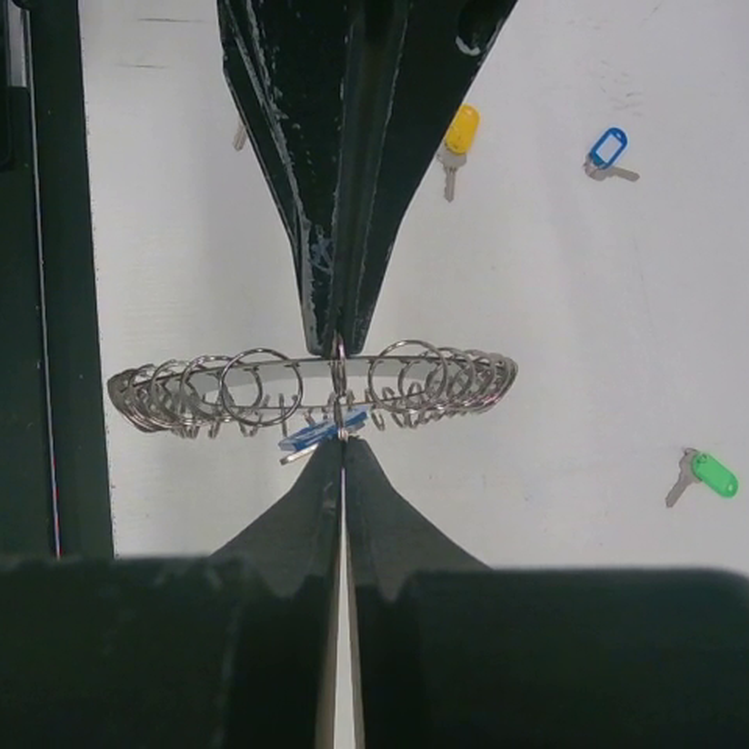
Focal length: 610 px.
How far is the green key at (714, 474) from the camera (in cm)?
52.1
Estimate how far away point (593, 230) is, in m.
0.52
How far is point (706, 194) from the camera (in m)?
0.56
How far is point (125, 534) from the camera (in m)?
0.40
